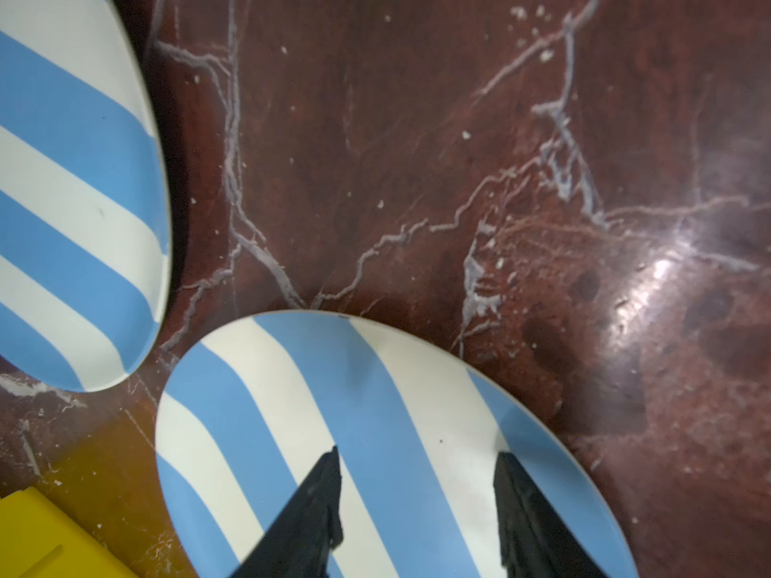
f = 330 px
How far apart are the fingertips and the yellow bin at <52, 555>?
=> 0.292 m from the fingertips.
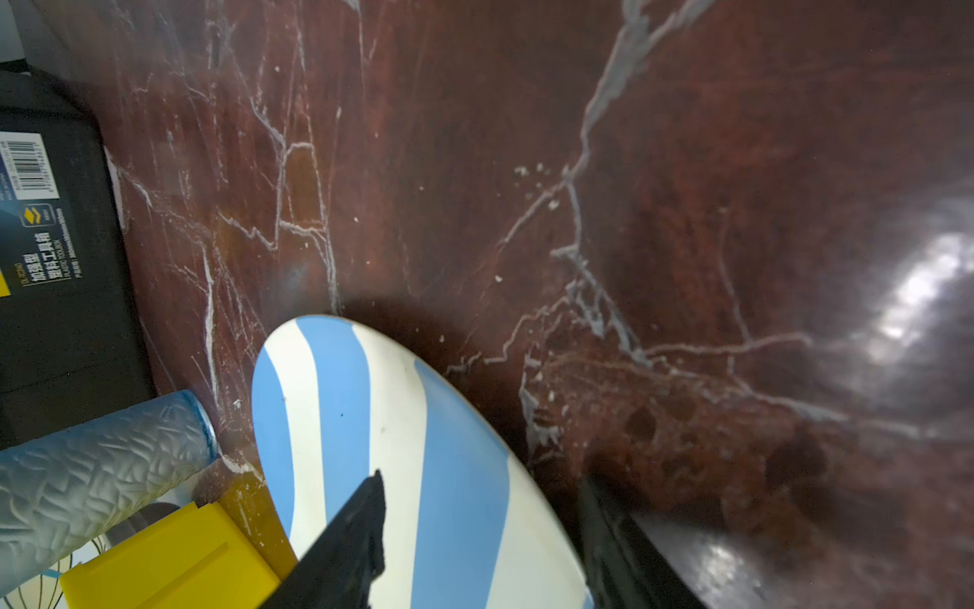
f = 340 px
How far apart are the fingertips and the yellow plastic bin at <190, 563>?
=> 0.341 m from the fingertips.
